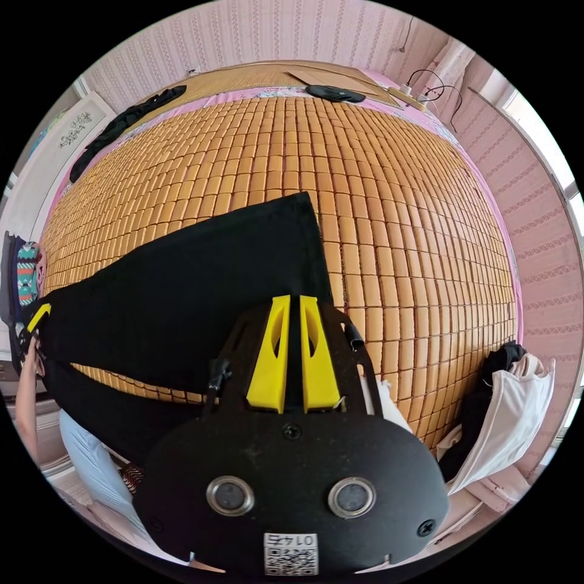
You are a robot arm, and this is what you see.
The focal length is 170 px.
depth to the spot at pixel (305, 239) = 0.17 m
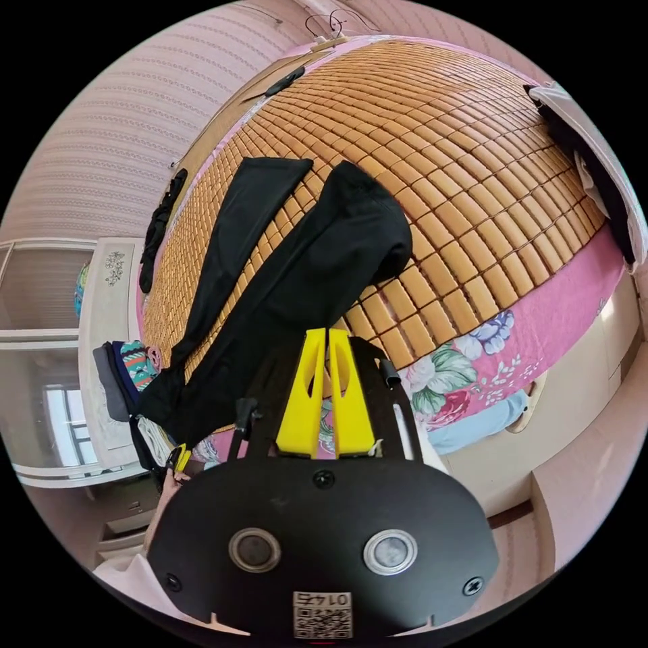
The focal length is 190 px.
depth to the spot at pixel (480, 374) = 0.13 m
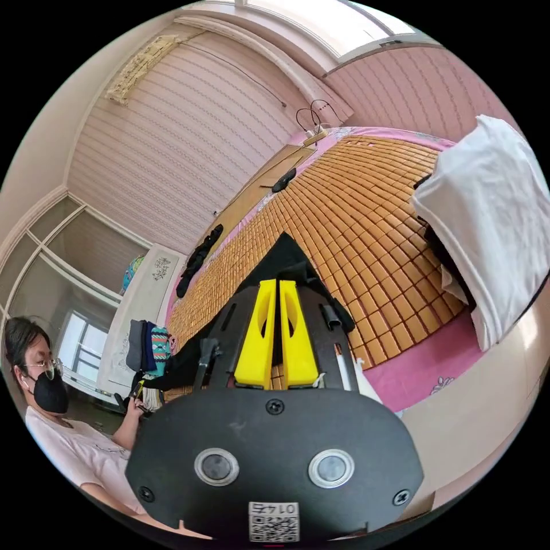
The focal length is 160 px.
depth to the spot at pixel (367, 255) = 0.26 m
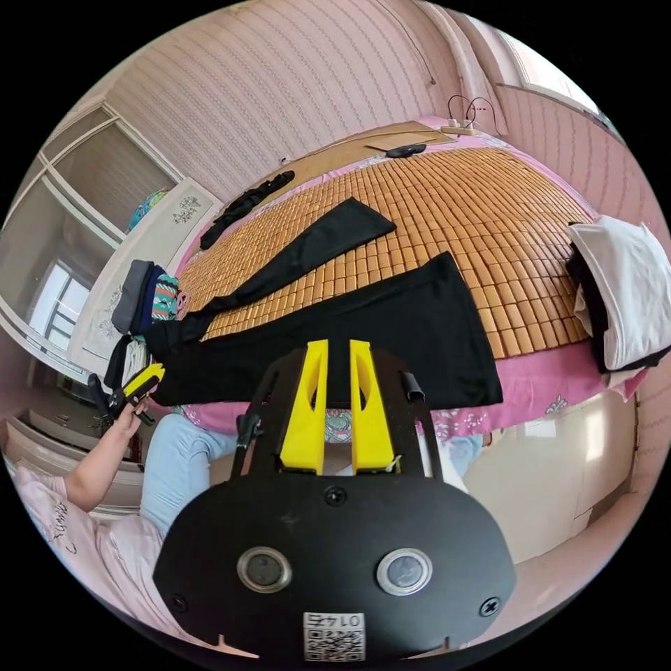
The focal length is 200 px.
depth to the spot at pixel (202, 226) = 1.19 m
